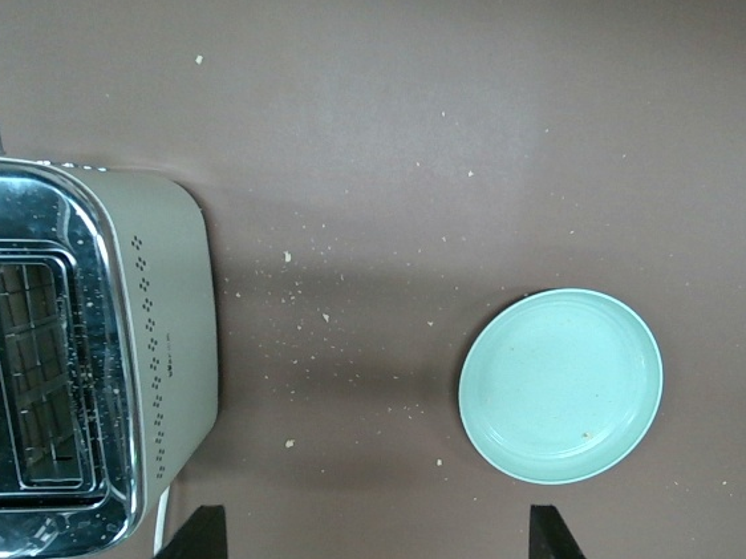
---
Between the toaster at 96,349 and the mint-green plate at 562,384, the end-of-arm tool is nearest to the toaster.
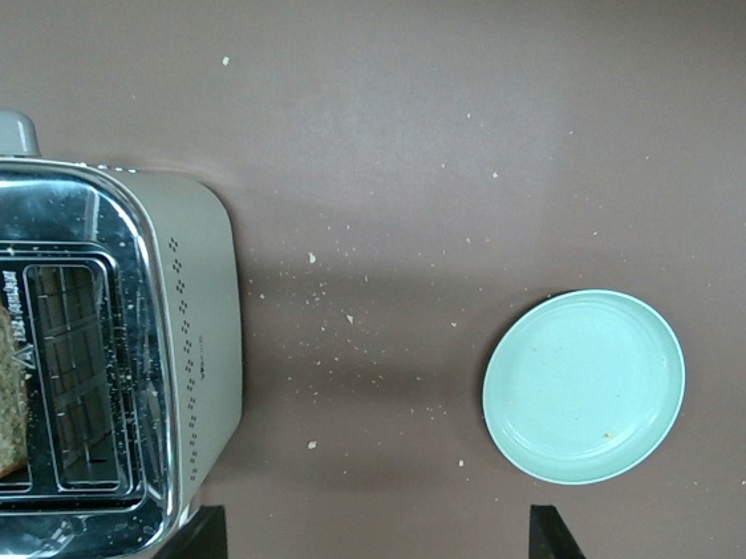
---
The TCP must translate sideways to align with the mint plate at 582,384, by 18 cm to the right.
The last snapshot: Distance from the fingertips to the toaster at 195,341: 23 cm.
